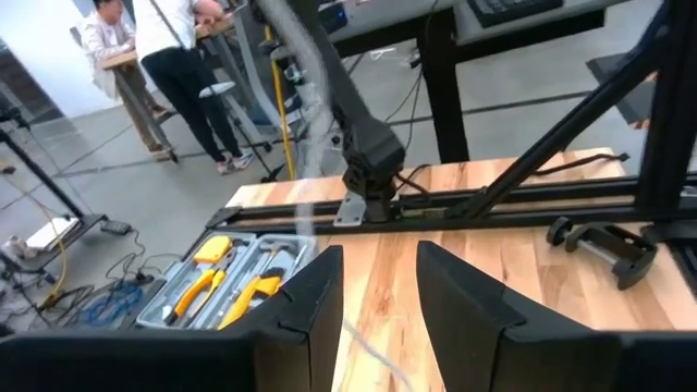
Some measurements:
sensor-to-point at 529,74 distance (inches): 102.3
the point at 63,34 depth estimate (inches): 152.2
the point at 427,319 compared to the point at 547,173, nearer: point at 427,319
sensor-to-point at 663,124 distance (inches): 14.7
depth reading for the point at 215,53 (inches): 107.7
